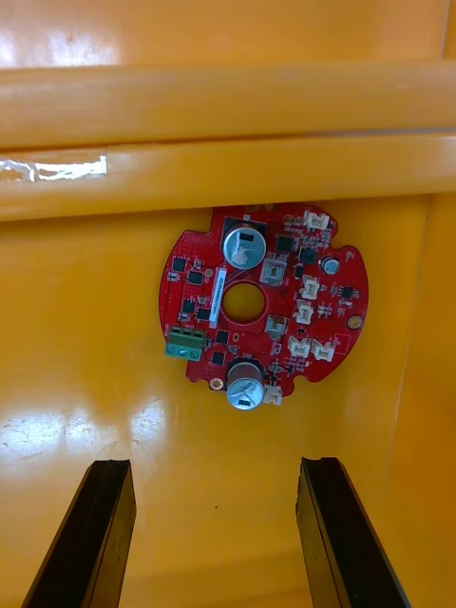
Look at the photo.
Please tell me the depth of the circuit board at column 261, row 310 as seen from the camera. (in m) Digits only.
0.169
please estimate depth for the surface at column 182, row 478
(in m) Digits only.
0.206
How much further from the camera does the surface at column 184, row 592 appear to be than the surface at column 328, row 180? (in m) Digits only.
0.146
